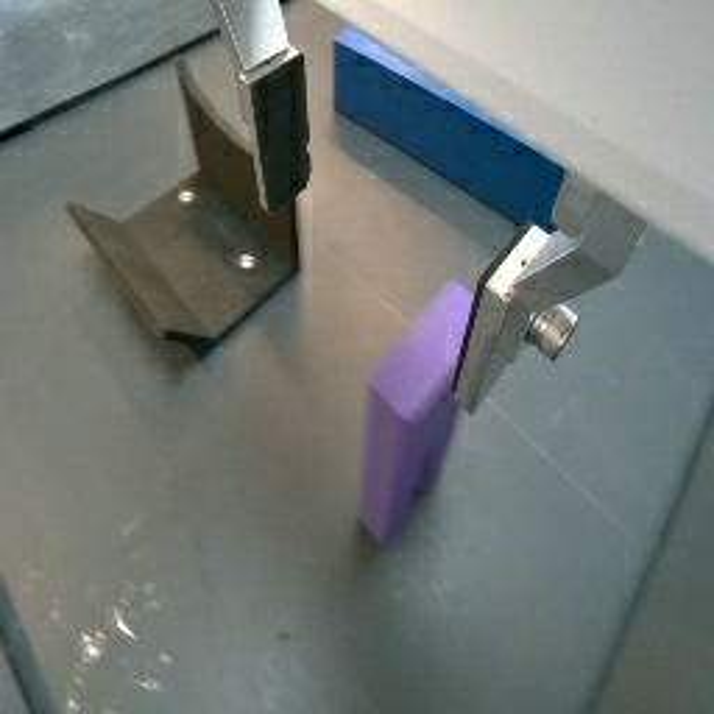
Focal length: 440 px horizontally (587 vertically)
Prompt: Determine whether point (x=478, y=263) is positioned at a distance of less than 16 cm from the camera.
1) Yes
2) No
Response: 2

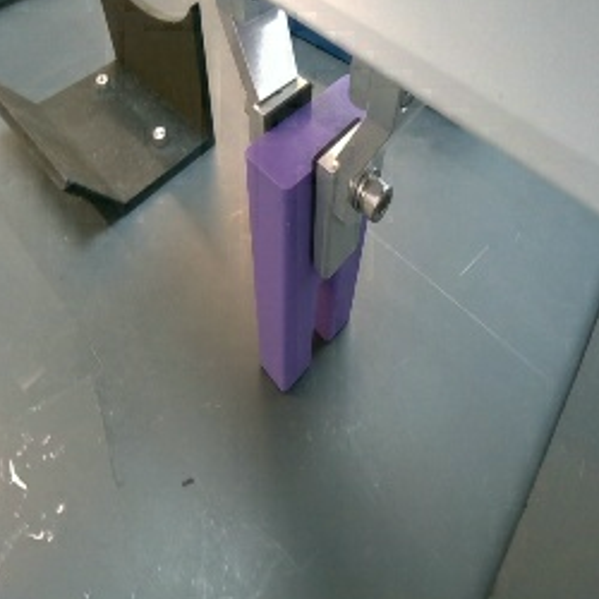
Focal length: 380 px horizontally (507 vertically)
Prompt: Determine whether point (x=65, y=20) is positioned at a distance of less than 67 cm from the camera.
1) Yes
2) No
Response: 1

